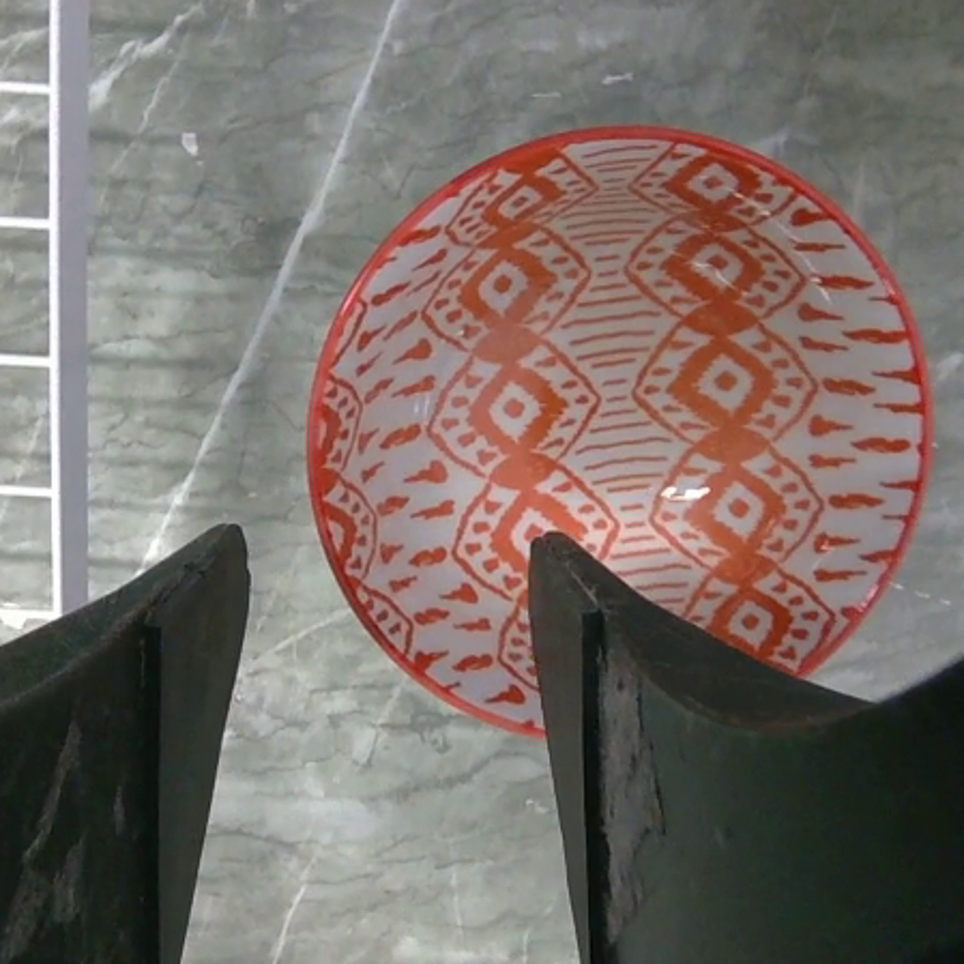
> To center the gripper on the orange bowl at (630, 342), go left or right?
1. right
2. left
1
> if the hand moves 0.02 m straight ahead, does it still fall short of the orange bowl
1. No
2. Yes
2
